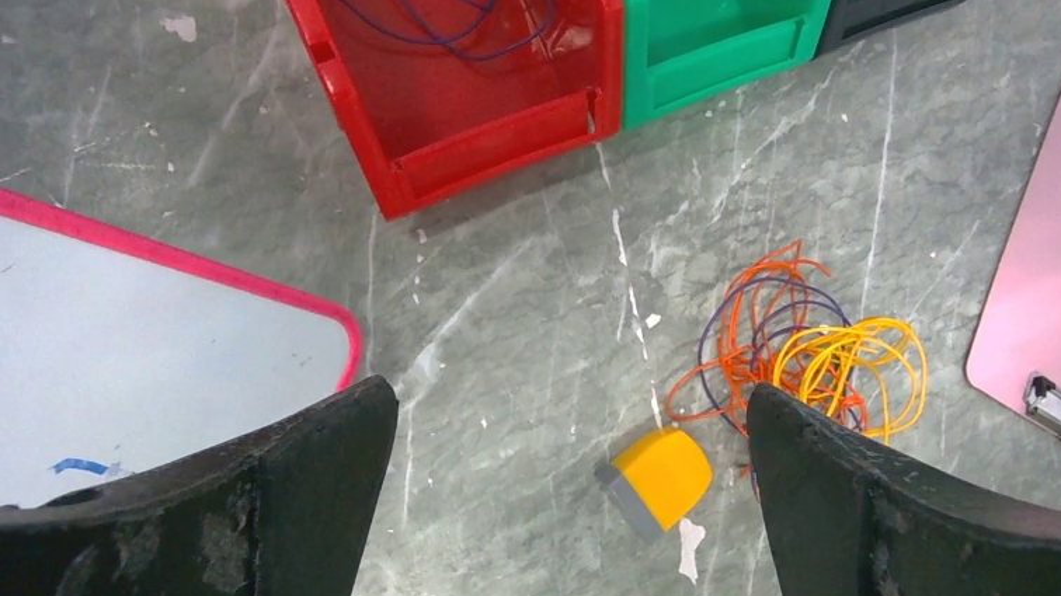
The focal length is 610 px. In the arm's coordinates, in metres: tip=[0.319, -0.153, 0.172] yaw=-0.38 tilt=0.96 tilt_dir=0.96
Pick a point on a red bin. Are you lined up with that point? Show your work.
Red bin: at (452, 115)
Spot straight below the gripper: (480, 359)
Offset right in the image ≈ -0.016 m
Offset up in the image ≈ 0.121 m
Image right, in the arm's axes = (cos(yaw), sin(yaw)) = (cos(-0.38), sin(-0.38)) = (0.929, -0.371)
Image up, in the arm's axes = (-sin(yaw), cos(yaw)) = (0.371, 0.929)
Move = offset right · image right + offset up · image up = -0.016 · (0.929, -0.371) + 0.121 · (0.371, 0.929) = (0.030, 0.118) m
New position = tip + move = (0.319, -0.153) + (0.030, 0.118) = (0.349, -0.035) m
Distance to move = √(0.030² + 0.118²) = 0.122 m
Lined up (within 0.02 m)? 0.122 ≥ 0.02, so no
